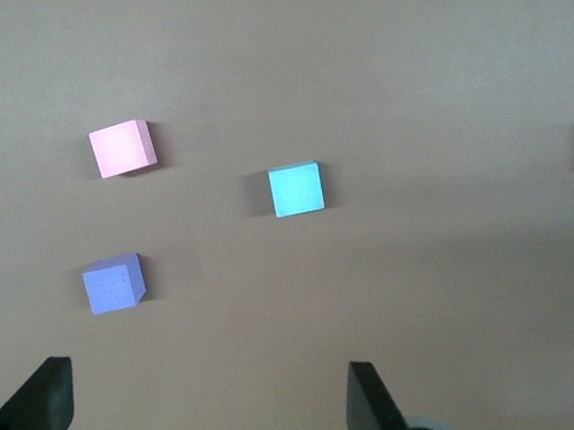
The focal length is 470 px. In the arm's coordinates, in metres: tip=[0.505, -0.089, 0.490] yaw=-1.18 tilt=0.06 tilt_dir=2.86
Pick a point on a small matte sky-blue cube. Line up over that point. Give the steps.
Small matte sky-blue cube: at (297, 184)
Going straight down, the gripper lands at: (245, 206)
Error right in the picture ≈ 0.067 m
Error up in the picture ≈ 0.034 m
Picture right, in the arm's axes = (cos(yaw), sin(yaw)) = (cos(-1.18), sin(-1.18)) = (0.381, -0.925)
Picture up, in the arm's axes = (-sin(yaw), cos(yaw)) = (0.925, 0.381)
Move = error right · picture right + error up · picture up = 0.067 · (0.381, -0.925) + 0.034 · (0.925, 0.381) = (0.057, -0.049) m
Target = tip + move = (0.505, -0.089) + (0.057, -0.049) = (0.562, -0.138) m
Length of the move = √(0.057² + (-0.049)²) = 0.075 m
Lined up to begin with (within 0.02 m)? 0.075 ≥ 0.02, so no
